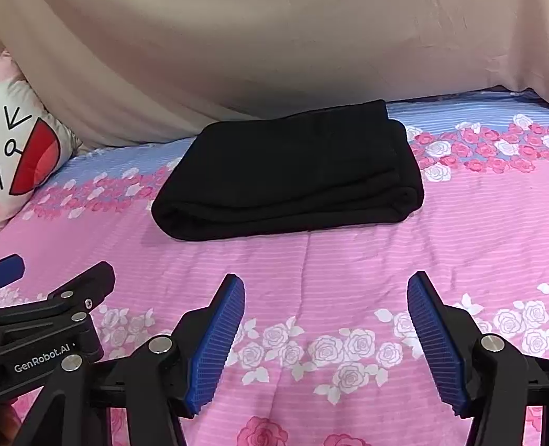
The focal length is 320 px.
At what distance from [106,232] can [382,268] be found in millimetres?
376

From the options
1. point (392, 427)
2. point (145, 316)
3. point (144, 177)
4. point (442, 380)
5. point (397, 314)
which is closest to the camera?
point (442, 380)

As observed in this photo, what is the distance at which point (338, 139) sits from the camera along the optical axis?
360 mm

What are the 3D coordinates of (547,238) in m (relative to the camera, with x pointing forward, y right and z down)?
(0.230, 0.260, 0.022)

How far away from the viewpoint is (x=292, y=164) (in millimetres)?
350

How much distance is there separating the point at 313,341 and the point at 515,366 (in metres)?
0.188

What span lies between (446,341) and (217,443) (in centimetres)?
19.0

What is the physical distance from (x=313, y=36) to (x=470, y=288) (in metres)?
0.340

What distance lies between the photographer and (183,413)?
0.070 meters

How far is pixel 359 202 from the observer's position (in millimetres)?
309

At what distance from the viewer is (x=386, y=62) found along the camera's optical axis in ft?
1.240

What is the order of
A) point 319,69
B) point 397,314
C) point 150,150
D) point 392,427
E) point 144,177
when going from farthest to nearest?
point 150,150 → point 144,177 → point 319,69 → point 397,314 → point 392,427

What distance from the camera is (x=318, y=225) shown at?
0.324 metres

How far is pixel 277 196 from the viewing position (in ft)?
1.057

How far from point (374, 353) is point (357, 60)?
35.5cm

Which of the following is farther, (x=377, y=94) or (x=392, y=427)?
(x=377, y=94)

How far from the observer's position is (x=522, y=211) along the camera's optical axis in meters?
0.267

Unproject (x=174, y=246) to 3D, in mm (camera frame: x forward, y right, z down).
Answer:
(367, -117, 28)

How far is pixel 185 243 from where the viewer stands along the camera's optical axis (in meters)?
0.367

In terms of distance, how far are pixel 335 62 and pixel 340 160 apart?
0.162 meters

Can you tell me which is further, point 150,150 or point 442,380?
point 150,150

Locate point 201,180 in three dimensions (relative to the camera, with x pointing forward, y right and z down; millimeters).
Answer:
(358, -83, -46)

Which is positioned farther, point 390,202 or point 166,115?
point 166,115
